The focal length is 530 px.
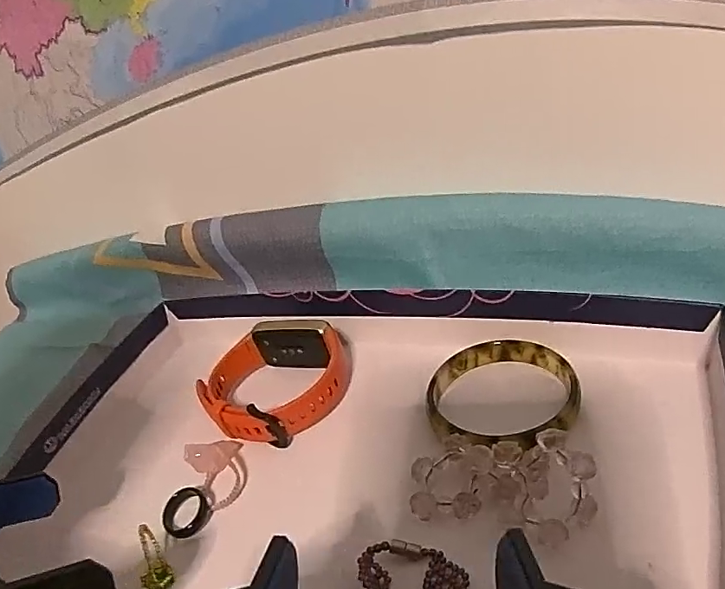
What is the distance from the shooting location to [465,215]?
0.944 ft

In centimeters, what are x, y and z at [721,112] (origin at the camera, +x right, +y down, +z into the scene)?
(17.2, -10.2, 20.9)

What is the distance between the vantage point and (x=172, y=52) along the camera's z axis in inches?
12.68

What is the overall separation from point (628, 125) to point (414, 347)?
15.9 cm

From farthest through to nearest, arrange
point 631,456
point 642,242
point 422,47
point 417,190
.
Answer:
point 417,190
point 422,47
point 642,242
point 631,456

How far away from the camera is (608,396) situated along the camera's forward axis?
0.192m

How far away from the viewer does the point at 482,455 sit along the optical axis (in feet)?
0.566

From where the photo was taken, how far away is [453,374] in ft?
0.730

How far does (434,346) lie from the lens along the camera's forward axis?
242 millimetres

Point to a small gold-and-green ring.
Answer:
(158, 568)

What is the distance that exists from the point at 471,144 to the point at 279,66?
0.409ft

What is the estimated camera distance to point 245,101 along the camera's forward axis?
1.066ft

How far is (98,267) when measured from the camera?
44.0 centimetres

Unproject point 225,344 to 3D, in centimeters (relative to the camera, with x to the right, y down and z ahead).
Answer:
(-7.8, 2.7, 29.7)

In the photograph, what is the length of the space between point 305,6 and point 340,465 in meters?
0.249

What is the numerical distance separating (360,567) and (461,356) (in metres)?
0.102

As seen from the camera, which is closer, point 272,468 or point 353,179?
point 272,468
